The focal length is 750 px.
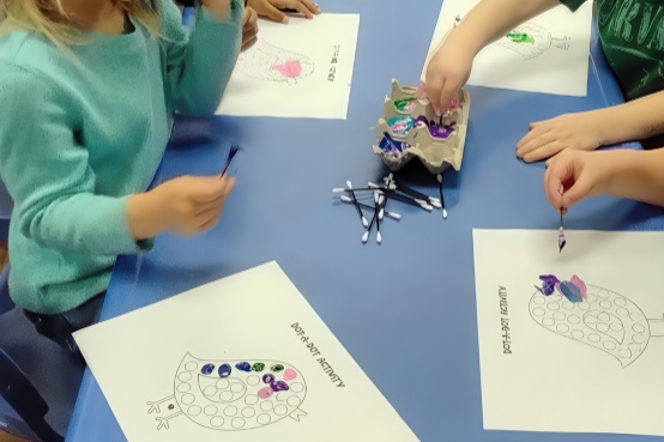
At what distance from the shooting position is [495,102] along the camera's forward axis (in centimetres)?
107

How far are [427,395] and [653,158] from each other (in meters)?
0.42

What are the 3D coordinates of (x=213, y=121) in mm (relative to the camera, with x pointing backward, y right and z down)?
(-1075, -162, -140)

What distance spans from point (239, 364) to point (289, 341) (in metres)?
0.05

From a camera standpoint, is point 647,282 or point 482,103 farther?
point 482,103

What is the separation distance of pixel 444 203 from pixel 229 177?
0.26 meters

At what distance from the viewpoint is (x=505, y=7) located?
44.3 inches

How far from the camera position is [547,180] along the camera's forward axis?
88 cm

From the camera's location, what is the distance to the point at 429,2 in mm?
1241

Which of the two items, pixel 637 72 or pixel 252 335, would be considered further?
pixel 637 72

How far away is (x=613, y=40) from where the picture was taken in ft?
3.85

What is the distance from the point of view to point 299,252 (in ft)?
2.92

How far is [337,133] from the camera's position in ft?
3.37

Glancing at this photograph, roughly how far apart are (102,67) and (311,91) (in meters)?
0.28

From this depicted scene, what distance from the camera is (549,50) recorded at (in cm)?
116

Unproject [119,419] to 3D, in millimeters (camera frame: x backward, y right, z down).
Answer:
(-756, -194, 183)

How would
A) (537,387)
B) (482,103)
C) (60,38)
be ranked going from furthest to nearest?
(482,103), (60,38), (537,387)

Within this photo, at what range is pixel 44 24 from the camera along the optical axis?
2.94ft

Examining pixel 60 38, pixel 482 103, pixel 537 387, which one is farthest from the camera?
pixel 482 103

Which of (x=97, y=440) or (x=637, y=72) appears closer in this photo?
(x=97, y=440)

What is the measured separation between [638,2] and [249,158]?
0.66 m

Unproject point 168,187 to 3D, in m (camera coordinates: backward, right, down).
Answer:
(-0.83, -0.17, -0.04)

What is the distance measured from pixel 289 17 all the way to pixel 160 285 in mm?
555
